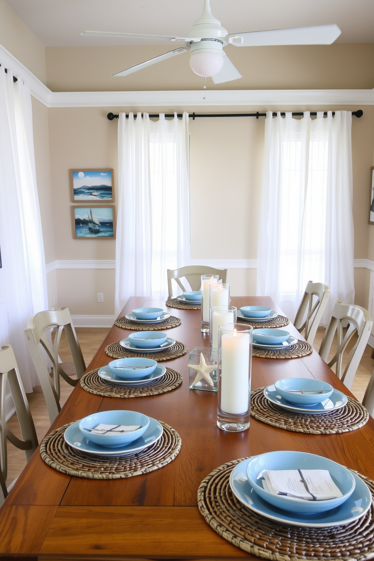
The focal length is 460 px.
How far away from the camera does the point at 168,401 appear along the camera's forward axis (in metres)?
1.44

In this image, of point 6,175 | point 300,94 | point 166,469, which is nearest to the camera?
point 166,469

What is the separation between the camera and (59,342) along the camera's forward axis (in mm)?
2062

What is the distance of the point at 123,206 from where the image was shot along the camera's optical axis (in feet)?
16.1

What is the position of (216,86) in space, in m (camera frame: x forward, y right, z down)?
(4.90, 0.31, -2.07)

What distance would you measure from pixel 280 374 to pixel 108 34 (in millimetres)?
1709

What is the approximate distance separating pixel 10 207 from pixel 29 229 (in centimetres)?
55

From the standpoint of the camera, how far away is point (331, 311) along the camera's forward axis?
5.20m

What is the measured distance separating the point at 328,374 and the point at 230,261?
3.56 m

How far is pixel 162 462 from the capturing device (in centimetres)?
106

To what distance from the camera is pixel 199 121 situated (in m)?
4.94

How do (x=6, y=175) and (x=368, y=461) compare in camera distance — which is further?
(x=6, y=175)

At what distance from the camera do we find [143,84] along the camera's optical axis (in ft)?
16.1

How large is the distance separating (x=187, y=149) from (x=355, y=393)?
2977 mm

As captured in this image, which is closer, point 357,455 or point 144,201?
point 357,455

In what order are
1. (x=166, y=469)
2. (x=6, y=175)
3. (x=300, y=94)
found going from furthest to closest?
(x=300, y=94), (x=6, y=175), (x=166, y=469)

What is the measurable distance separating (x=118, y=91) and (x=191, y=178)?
1.18 meters

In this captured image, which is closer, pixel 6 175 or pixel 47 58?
pixel 6 175

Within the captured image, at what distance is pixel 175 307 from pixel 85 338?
2353mm

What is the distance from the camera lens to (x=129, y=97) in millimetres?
4855

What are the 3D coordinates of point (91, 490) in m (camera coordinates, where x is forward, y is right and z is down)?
(0.97, -0.20, 0.44)

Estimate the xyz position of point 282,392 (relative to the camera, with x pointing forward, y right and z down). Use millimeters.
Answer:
(1344, 281, 328)

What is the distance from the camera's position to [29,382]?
3.47 metres
